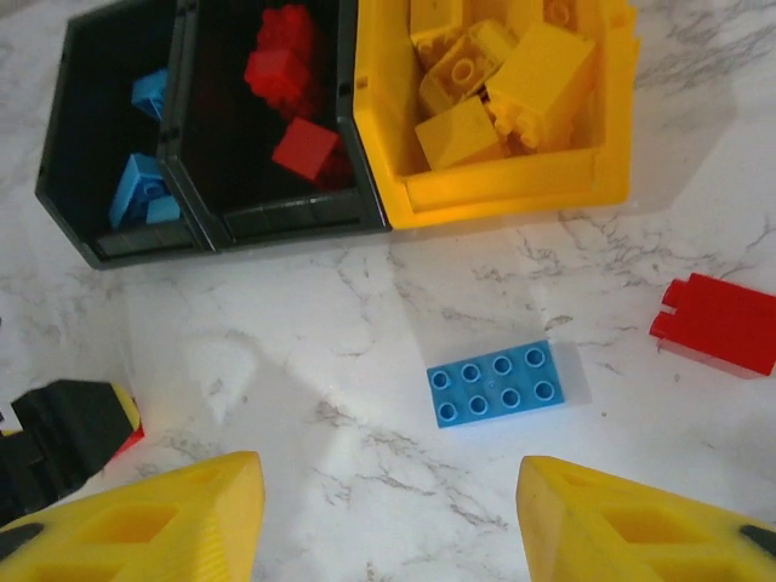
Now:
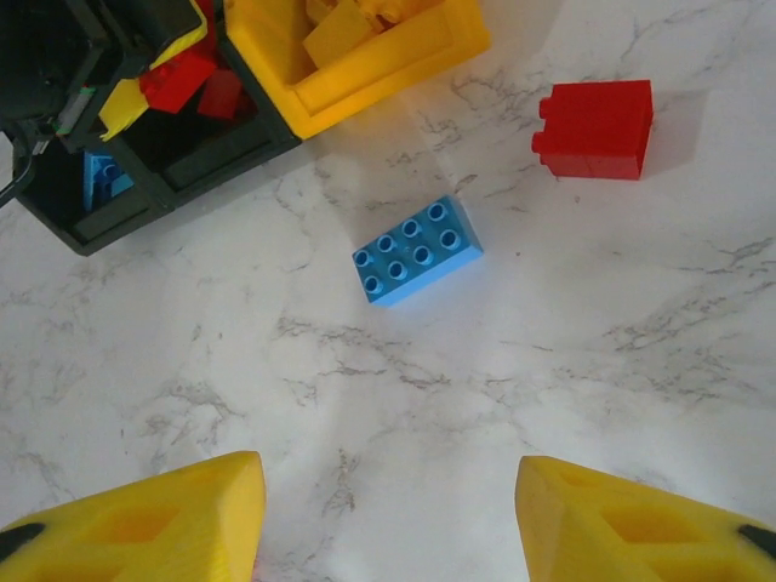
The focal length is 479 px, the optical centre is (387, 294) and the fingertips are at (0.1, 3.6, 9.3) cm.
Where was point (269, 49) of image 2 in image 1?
[388, 135]
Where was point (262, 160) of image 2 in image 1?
[341, 235]
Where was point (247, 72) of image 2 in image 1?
[360, 153]
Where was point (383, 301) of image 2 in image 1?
[453, 428]
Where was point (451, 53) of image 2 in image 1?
[583, 197]
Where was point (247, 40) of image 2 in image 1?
[371, 124]
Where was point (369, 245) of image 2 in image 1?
[449, 367]
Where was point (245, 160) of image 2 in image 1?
[323, 231]
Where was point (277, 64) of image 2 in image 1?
[391, 152]
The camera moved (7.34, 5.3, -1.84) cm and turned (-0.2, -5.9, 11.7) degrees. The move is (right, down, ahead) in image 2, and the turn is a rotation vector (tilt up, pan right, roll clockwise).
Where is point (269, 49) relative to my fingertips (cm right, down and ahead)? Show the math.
In image 1: (388, 135)
Lens distortion: small
Without the rotation = (388, 135) rotated by (0.2, 5.9, -11.7) degrees = (405, 131)
Disparity in x = 405 - 269 = 136 px
Pixels from centre = 405 - 387 = 18 px
Depth = (focal length * move right - pixels from centre * move ahead) / disparity = (479 * 7.34 - 18 * (-1.84)) / 136 = (3515.86 - (-33.12)) / 136 = 3548.98 / 136 = 26.1 cm
Right of the camera ≈ -6.5 cm
Down from the camera ≈ -13.5 cm
Offset = (right, down, depth) - fingertips = (-6.5, -13.5, 26.1) - (0.1, 3.6, 9.3) = (-6.6, -17.1, 16.8) cm
Between the fingers? no
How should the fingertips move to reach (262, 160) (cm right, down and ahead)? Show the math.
In image 1: (341, 235)
Lens distortion: small
Without the rotation = (341, 235) rotated by (0.2, 5.9, -11.7) degrees = (379, 239)
Disparity in x = 379 - 262 = 117 px
Pixels from centre = 379 - 387 = -8 px
Depth = (focal length * move right - pixels from centre * move ahead) / disparity = (479 * 7.34 - (-8) * (-1.84)) / 117 = (3515.86 - 14.72) / 117 = 3501.14 / 117 = 29.9 cm
Right of the camera = (x - centre x) * depth / focal length = (262 - 387) * 29.9 / 479 = -7.8 cm
Down from the camera = (y - centre y) * depth / focal length = (160 - 294) * 29.9 / 479 = -8.4 cm
Offset = (right, down, depth) - fingertips = (-7.8, -8.4, 29.9) - (0.1, 3.6, 9.3) = (-7.9, -12.0, 20.6) cm
Between the fingers? no
